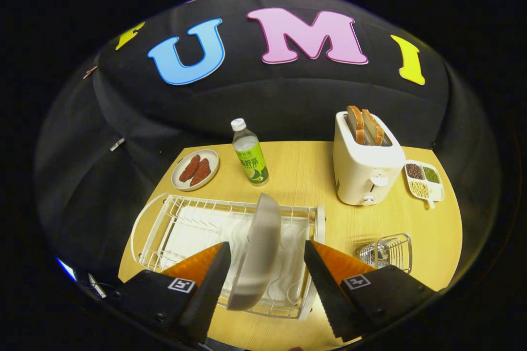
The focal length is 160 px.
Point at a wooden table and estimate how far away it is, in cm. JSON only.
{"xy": [302, 170], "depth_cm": 45.5}
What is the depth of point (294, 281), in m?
0.251
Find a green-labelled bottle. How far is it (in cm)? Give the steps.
Position in the image: (250, 153)
Opposite edges: (238, 157), (260, 146)
Size in the image = sqrt((260 - 238)^2 + (157 - 146)^2) = 25 px
Physical size ≈ 5.7 cm
Depth = focal length * physical size / size in the image = 160 * 5.7 / 25 = 36.5 cm
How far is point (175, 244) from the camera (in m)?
0.344
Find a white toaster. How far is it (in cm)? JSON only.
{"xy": [366, 164], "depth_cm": 23.2}
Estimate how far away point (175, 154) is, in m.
0.791
